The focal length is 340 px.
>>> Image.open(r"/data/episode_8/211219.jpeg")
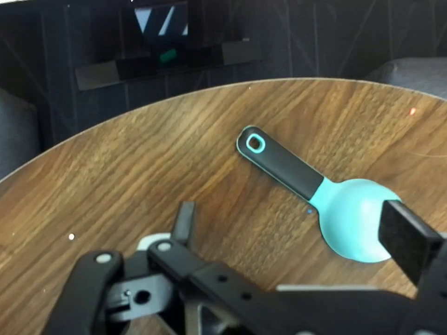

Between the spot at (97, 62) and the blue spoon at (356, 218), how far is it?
1220 mm or so.
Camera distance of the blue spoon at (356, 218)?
Somewhere near 242 mm.
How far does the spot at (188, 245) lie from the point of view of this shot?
Close to 127 mm.
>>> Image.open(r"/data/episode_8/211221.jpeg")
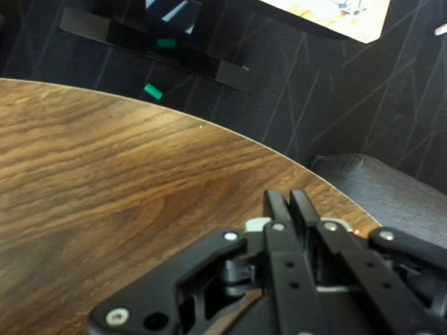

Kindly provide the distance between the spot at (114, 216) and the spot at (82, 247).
My estimate is 26 mm.
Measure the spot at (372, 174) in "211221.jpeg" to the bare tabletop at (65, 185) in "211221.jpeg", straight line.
1039 mm
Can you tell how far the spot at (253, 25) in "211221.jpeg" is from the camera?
The spot at (253, 25) in "211221.jpeg" sits about 1279 mm away.
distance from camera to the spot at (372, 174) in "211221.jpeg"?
1073 mm.
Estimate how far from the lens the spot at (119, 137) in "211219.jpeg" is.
About 248 mm from the camera.
